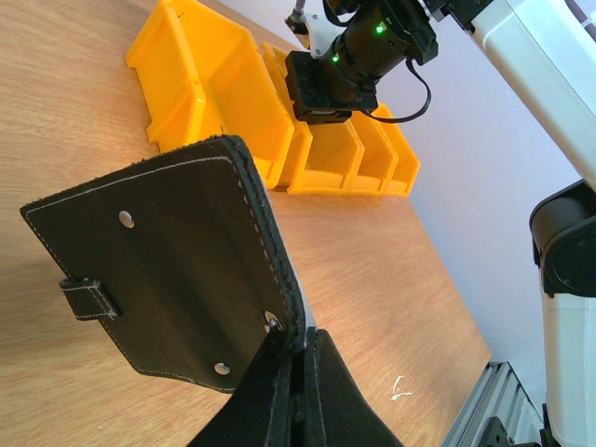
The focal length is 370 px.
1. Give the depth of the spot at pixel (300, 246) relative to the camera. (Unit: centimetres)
approximately 41.5 centimetres
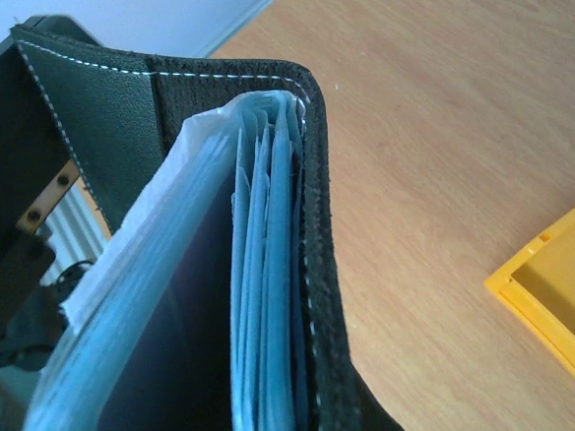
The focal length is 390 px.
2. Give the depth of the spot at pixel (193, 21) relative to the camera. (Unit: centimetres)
approximately 63.2 centimetres
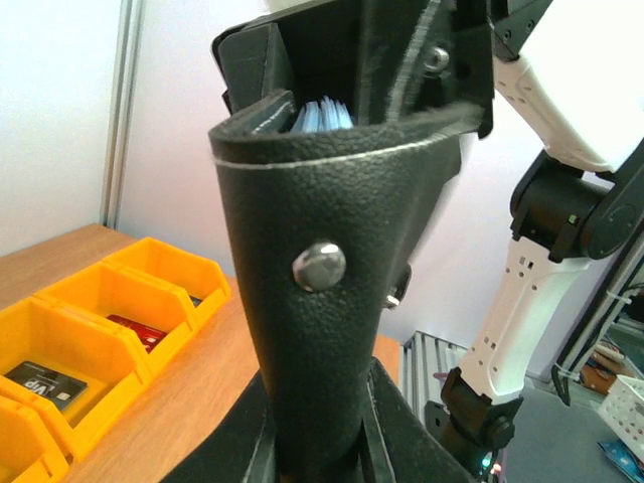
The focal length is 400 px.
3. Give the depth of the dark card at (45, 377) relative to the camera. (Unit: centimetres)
approximately 46.7 centimetres
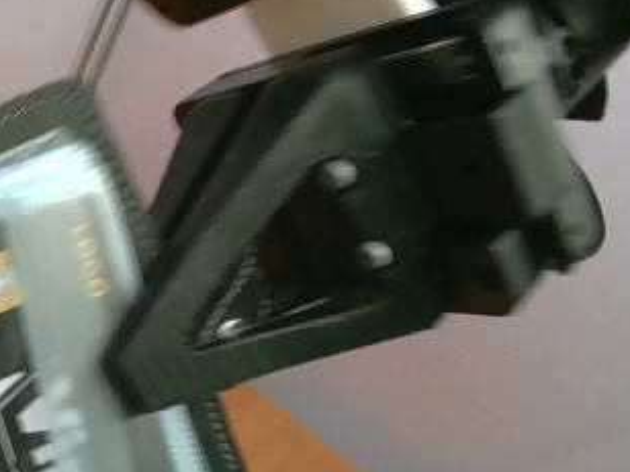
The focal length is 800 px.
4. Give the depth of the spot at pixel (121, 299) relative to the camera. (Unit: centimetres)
approximately 15.7 centimetres
